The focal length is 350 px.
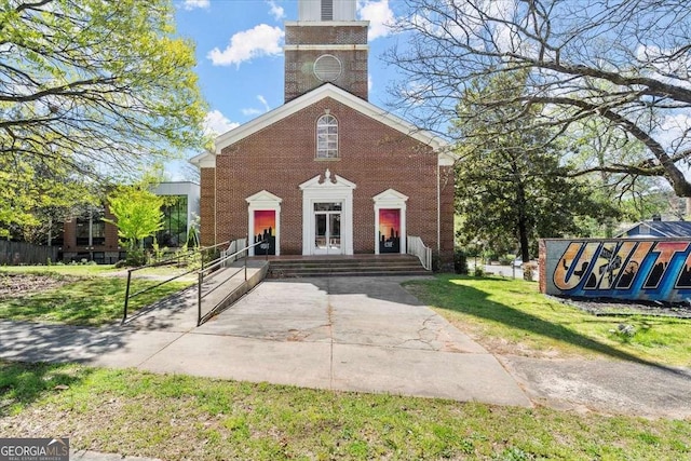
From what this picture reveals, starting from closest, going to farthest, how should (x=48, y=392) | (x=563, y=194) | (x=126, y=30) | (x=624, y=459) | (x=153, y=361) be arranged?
(x=624, y=459) → (x=48, y=392) → (x=153, y=361) → (x=126, y=30) → (x=563, y=194)

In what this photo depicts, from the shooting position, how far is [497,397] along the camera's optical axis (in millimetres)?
3957

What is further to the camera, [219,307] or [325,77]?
[325,77]

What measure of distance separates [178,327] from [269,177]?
12065 millimetres

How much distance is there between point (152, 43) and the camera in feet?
30.6

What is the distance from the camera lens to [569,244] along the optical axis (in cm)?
1091

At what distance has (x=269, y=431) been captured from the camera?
316cm

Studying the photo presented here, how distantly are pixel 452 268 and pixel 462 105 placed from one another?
11282 millimetres

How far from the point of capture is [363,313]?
797 centimetres

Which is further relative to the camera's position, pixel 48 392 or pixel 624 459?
pixel 48 392

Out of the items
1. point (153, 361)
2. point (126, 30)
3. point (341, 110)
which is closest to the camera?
point (153, 361)

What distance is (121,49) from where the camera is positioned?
887 centimetres

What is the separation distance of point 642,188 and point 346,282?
8.95 metres

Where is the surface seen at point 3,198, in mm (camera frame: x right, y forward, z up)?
(-11731, 12086, 1112)

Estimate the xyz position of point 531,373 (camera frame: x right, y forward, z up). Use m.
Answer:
(2.53, 4.78, -1.94)

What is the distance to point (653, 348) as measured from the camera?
614cm

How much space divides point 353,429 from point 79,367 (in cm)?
366

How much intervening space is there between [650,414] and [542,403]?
107 cm

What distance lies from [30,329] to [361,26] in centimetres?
2312

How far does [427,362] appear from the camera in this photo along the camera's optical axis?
5.01 m

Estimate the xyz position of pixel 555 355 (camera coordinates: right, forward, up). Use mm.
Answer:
(3290, 5516, -1962)

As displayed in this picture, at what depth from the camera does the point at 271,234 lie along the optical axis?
57.8 ft

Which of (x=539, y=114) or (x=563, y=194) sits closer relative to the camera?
(x=539, y=114)
